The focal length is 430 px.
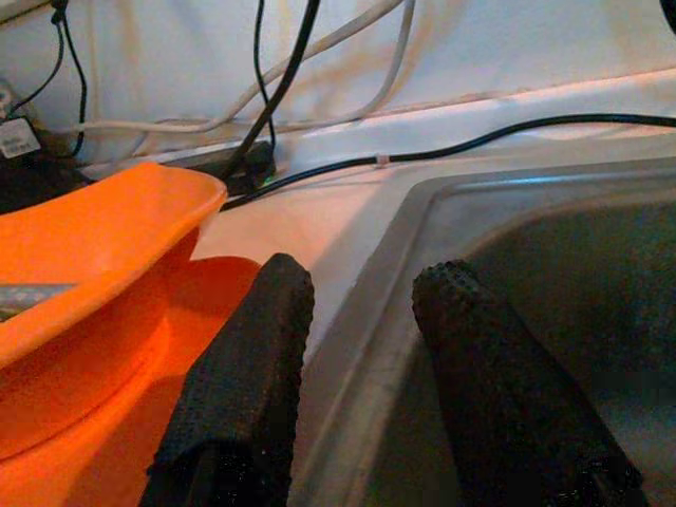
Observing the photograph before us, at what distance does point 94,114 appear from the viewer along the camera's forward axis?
48.2cm

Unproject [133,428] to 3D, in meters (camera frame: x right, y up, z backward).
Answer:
(-0.071, -0.063, -0.146)

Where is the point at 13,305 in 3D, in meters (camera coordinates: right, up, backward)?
(-0.123, -0.022, -0.160)

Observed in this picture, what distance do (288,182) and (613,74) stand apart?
24.7 centimetres

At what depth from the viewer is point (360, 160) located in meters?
0.344

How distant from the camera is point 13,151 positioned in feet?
1.468

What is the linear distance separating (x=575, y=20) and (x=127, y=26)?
39.0 cm

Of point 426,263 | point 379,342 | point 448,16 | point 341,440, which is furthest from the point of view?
point 448,16

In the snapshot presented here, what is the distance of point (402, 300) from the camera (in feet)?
0.602

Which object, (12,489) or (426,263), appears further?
(426,263)

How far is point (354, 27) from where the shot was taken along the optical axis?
276mm

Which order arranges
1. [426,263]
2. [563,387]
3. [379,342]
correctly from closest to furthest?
[563,387]
[379,342]
[426,263]

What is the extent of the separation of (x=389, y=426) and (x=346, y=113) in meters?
0.290

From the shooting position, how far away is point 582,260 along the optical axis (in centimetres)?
22.8

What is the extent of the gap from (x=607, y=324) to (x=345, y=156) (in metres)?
0.231

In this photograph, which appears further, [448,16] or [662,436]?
[448,16]

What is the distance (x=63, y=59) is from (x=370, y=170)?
37.2 cm

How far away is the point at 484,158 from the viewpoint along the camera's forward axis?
12.12 inches

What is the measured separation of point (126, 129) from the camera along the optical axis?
468mm

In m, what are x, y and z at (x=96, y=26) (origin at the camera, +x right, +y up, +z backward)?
(-0.241, 0.221, -0.422)

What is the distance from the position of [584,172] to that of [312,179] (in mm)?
208

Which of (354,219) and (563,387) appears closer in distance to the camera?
(563,387)

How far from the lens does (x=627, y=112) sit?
0.908 feet
